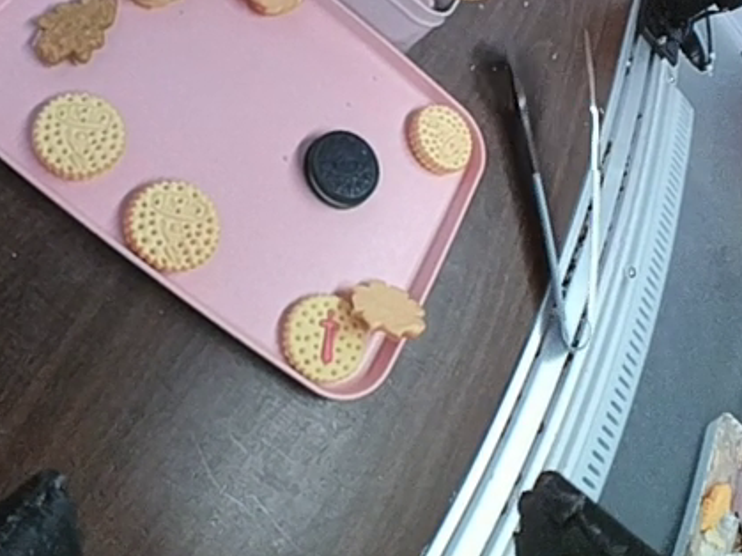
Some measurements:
To be in the horizontal centre of the wrist-camera image, the round golden cookie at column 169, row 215 would need to be nudged to the right.
The way the pink tray at column 220, row 91 must go, vertically in the frame, to land at the round golden cookie is down.
